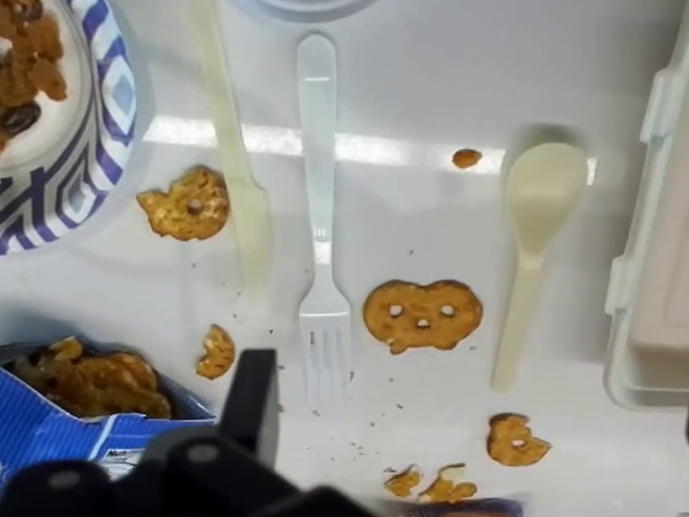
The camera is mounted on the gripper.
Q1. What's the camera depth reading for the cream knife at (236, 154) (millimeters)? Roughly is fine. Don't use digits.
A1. three hundred fifty-three millimetres

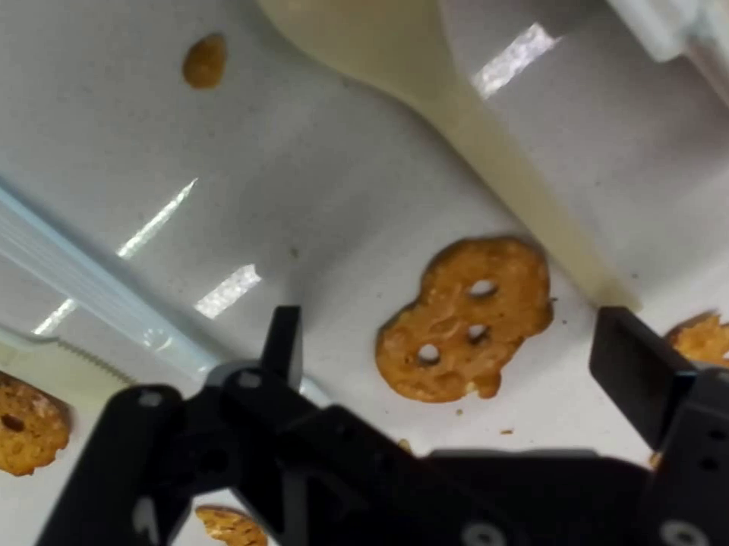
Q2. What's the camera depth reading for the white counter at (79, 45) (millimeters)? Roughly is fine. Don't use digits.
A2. one hundred twenty-nine millimetres

